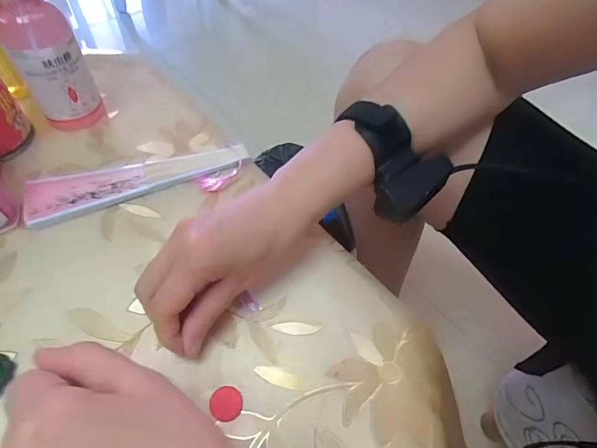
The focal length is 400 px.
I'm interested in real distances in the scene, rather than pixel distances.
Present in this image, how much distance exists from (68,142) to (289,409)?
1.135ft

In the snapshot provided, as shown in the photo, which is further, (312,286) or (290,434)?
(312,286)

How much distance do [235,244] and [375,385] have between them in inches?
5.72

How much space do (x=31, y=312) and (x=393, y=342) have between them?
0.285m

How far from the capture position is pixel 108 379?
7.06 inches

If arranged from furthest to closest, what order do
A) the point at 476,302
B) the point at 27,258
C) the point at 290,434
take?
the point at 476,302
the point at 27,258
the point at 290,434

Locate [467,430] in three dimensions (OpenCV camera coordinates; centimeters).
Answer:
(32.1, 39.2, 75.8)

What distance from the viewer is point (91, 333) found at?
30.8cm

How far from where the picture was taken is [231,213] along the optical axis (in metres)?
0.277

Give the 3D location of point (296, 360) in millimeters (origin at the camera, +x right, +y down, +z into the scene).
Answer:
(-2, 102, 299)

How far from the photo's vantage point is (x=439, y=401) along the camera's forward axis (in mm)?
290

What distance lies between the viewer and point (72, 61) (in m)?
0.379

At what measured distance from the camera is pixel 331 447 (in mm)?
269

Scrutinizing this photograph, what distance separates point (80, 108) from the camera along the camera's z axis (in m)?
0.413

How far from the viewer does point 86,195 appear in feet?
1.204

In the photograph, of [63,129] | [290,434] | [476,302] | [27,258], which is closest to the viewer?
[290,434]

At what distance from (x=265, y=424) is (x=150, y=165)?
0.851 feet

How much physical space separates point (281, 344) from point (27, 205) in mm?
258

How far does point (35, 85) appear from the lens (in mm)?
381

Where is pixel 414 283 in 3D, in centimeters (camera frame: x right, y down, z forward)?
(24.1, 12.4, 83.2)

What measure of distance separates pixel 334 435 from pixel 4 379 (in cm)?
23.3

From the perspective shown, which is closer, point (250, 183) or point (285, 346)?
point (285, 346)
